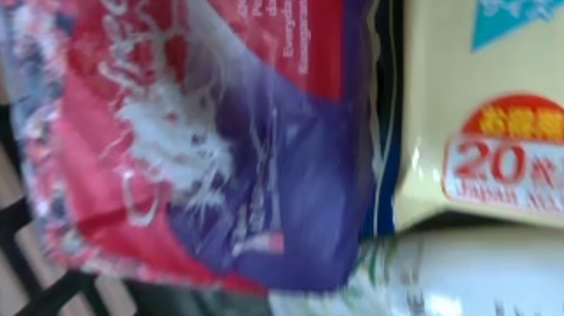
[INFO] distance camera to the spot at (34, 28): 18 centimeters
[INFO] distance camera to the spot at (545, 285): 18 centimeters
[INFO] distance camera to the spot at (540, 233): 18 centimeters
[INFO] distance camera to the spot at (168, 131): 17 centimeters
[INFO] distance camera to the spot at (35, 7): 17 centimeters
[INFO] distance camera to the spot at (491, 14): 16 centimeters
